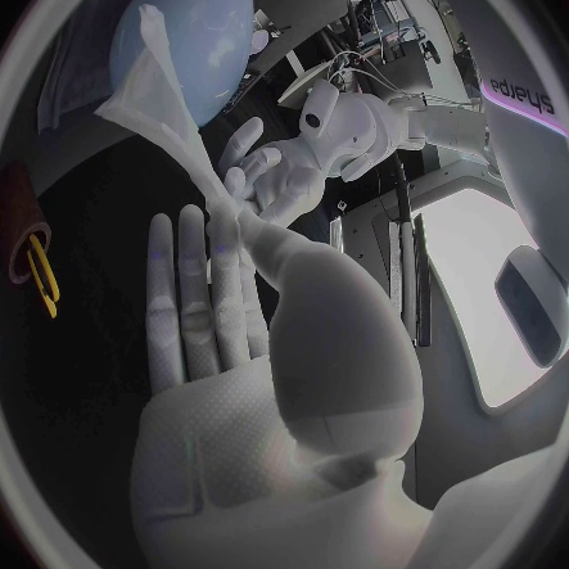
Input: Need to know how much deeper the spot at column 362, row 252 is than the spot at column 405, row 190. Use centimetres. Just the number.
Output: 155
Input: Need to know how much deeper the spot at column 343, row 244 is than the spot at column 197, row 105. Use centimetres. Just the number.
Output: 224
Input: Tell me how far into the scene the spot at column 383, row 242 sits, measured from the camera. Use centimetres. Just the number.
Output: 198
